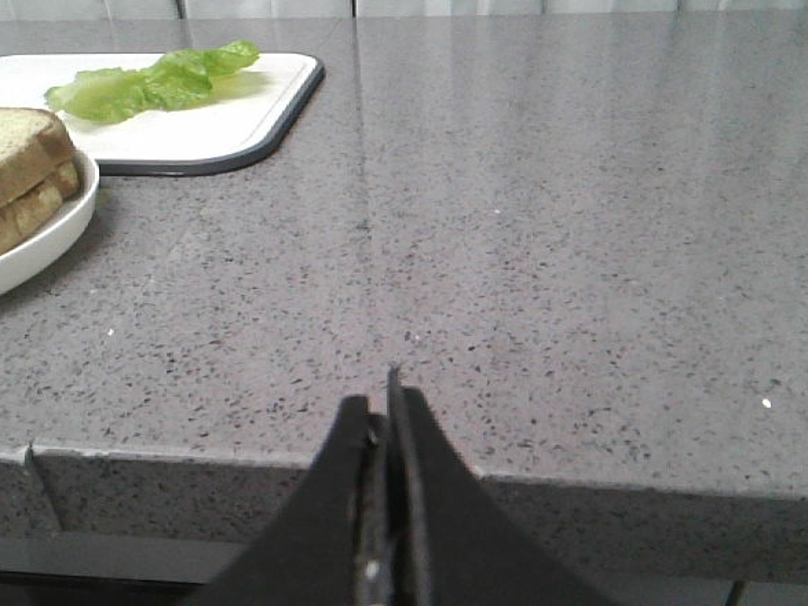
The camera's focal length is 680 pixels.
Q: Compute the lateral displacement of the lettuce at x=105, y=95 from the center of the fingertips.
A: Left 17.9 cm
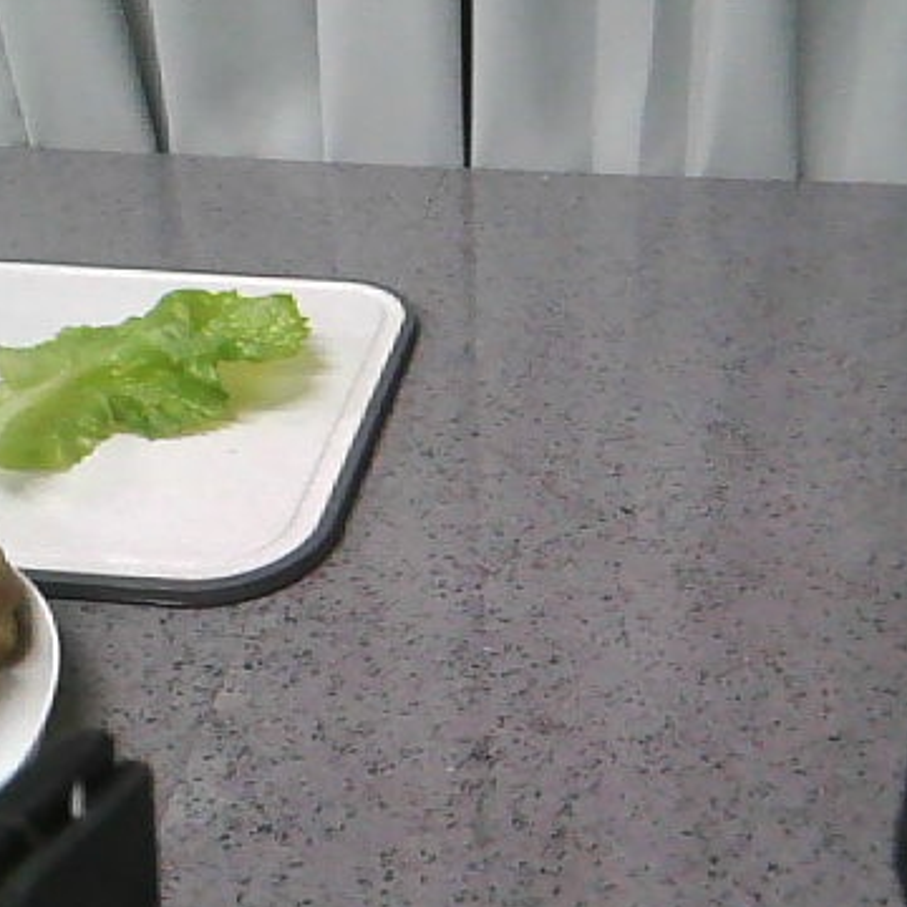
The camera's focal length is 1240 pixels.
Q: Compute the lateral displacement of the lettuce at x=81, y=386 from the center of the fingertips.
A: Left 17.1 cm
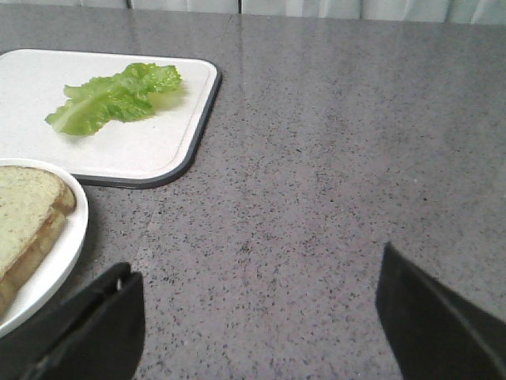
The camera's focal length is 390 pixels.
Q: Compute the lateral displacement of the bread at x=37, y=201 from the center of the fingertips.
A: Left 17.5 cm
